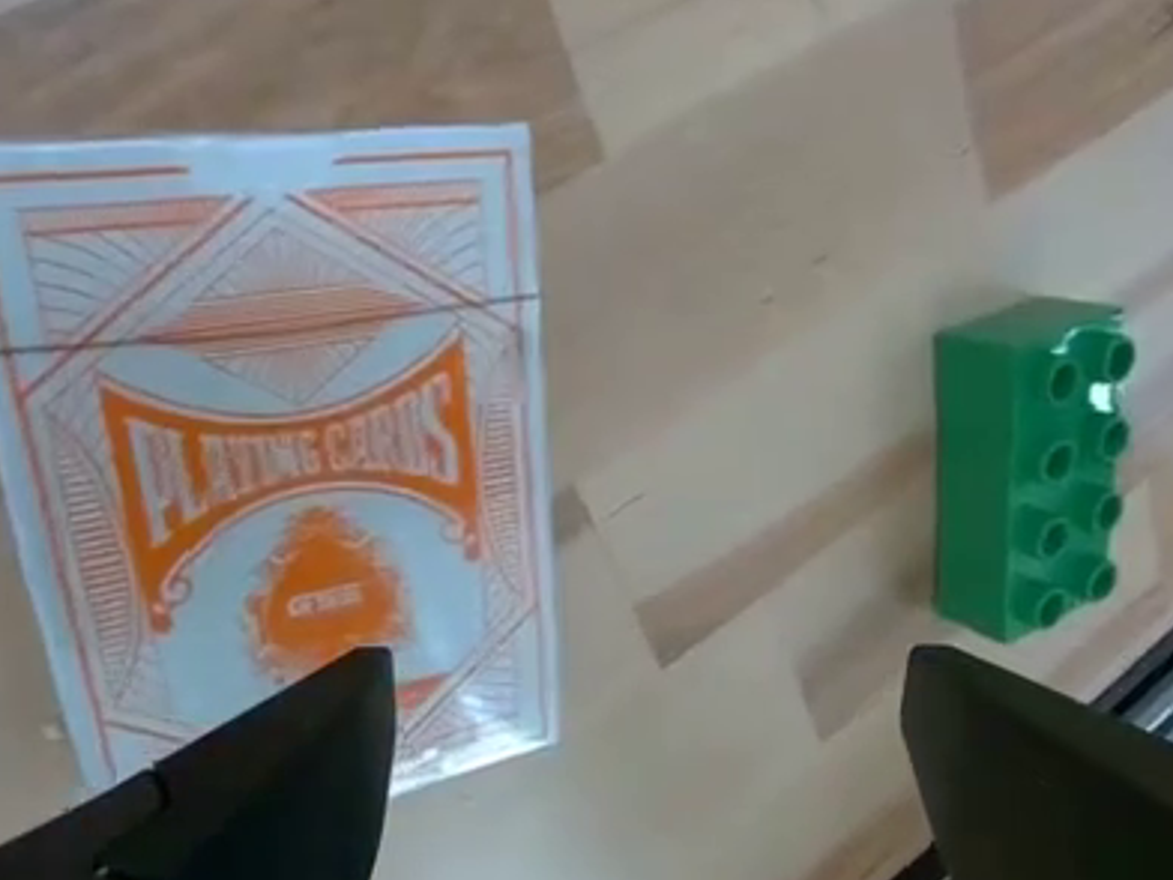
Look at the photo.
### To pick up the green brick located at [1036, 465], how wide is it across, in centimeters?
I'd say 3.6 cm.

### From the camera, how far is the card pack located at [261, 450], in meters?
Its depth is about 0.118 m.

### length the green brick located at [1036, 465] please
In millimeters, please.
68 mm.

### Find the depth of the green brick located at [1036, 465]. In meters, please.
Roughly 0.187 m.

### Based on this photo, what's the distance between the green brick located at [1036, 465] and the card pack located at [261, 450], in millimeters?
I get 145 mm.

